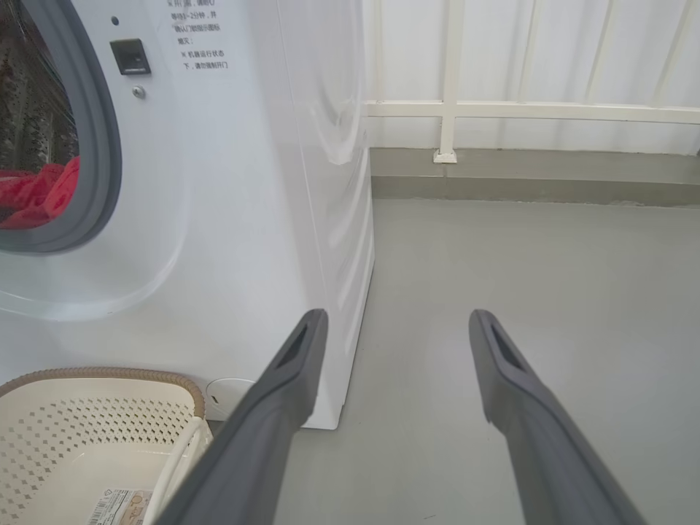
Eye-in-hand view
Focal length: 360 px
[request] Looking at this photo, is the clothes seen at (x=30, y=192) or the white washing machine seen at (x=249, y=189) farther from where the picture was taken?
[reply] The clothes
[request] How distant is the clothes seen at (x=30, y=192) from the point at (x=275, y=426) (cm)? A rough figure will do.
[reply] 49 cm
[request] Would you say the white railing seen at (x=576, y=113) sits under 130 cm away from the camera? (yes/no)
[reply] Yes
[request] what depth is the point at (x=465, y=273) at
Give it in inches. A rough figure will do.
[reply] 31 in
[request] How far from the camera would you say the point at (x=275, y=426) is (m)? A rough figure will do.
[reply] 0.07 m
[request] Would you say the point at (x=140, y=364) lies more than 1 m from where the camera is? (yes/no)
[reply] No
